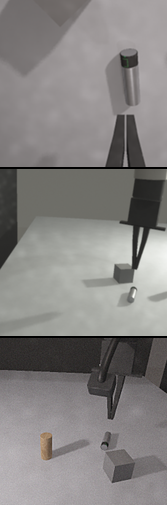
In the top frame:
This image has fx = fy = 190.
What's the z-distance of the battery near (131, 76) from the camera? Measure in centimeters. Approximately 19.5cm.
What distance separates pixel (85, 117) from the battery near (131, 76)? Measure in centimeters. Close to 10.2cm.
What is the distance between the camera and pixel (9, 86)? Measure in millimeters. It's about 263mm away.
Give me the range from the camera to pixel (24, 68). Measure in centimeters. Roughly 24.2cm.
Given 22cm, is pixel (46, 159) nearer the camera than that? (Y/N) N
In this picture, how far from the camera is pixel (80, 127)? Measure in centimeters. About 28.4cm from the camera.
